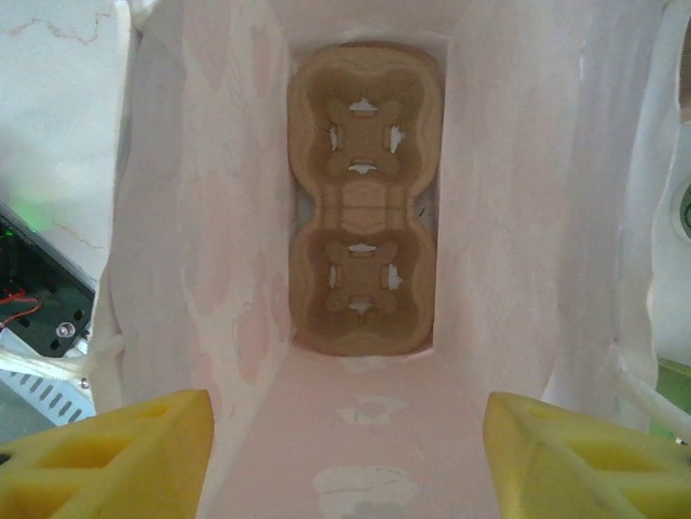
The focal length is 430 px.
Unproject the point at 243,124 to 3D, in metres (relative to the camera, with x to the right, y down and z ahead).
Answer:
(-0.047, -0.064, 0.200)

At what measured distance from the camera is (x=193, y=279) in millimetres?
147

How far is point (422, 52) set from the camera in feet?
0.940

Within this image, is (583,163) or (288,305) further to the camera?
(288,305)

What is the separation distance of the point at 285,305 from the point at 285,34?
17.5 cm

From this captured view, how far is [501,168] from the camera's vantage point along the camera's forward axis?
19.4cm

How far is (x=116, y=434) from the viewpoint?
0.234 feet

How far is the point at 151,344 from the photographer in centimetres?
11.9

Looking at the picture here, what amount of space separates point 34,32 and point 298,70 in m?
0.227

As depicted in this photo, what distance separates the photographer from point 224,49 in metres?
0.169

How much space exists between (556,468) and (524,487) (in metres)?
0.014

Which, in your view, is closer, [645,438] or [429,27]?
[645,438]

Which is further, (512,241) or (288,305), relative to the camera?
(288,305)

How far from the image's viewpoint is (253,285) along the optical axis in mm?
221

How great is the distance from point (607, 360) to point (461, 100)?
0.189 metres

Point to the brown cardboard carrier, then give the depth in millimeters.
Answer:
(365,205), 300 millimeters

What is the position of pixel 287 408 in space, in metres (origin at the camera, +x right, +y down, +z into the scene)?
(-0.029, 0.079, 0.224)

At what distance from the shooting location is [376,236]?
1.030 ft
